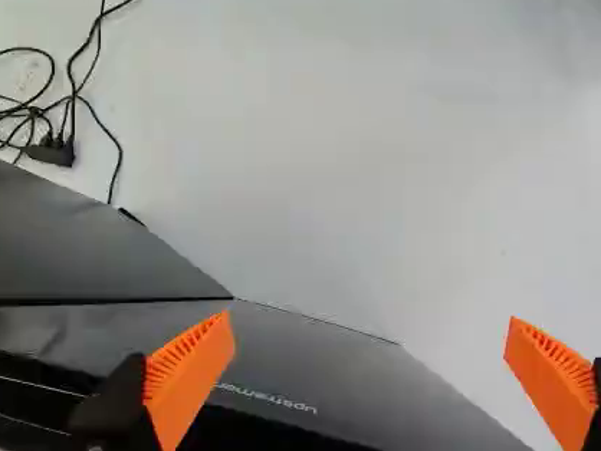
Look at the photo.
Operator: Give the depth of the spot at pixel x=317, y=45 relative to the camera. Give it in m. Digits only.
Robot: 1.149
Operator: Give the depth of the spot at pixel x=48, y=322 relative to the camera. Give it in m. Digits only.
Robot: 0.299
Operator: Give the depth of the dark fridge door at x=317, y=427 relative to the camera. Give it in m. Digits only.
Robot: 0.197
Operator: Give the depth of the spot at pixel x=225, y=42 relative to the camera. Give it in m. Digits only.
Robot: 1.176
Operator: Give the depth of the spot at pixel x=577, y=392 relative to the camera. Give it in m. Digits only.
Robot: 0.101
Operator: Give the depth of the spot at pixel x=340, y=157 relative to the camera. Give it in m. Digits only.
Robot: 1.066
